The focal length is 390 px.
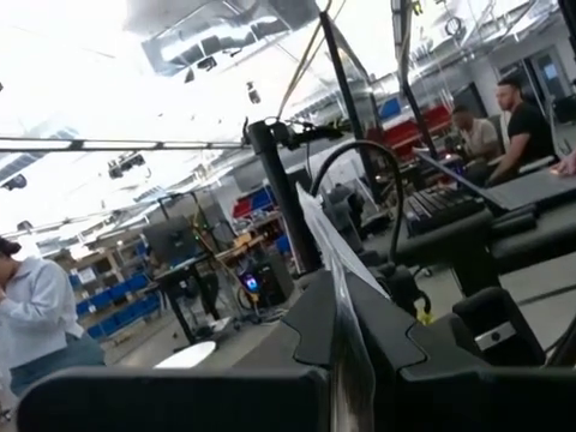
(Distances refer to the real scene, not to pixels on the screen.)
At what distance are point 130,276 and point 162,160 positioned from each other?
1593mm

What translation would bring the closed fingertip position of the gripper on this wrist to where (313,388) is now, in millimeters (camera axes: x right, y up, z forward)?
(-12, 5, -75)

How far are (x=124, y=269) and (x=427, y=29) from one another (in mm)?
4839

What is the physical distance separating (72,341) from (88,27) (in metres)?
2.384

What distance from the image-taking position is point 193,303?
14.593 feet

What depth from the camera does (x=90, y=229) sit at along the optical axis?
16.357ft

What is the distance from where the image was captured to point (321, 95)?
15.235ft

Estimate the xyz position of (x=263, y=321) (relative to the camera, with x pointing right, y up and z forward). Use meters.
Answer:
(-0.270, -1.166, 4.322)

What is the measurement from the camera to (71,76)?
3.460 meters

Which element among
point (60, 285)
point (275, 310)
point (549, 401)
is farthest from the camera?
point (275, 310)

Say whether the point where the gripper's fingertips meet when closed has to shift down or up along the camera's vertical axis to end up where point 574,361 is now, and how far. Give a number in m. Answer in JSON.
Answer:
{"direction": "down", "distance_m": 0.162}

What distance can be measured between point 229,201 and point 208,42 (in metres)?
2.279

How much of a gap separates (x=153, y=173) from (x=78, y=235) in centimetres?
119.6

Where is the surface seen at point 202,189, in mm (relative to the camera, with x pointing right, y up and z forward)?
(-1161, 367, 5338)

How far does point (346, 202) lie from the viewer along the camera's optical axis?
547 mm

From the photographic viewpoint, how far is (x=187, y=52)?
11.781ft

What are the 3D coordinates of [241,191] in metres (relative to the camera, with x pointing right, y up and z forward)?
(-0.633, 0.340, 5.416)

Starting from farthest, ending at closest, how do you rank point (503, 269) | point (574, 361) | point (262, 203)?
point (262, 203) → point (503, 269) → point (574, 361)

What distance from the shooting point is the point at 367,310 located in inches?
3.11

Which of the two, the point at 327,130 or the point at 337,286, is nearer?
the point at 337,286

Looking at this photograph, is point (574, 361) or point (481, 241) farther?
point (481, 241)

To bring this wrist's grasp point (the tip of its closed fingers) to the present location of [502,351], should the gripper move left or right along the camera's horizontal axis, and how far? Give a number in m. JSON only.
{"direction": "right", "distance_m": 0.140}

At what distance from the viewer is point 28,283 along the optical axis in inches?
73.94

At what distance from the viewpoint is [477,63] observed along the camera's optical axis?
14.788ft

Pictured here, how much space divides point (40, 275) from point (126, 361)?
3071 millimetres

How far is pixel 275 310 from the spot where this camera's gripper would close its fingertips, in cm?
448.9

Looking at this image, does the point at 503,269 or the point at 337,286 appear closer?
the point at 337,286
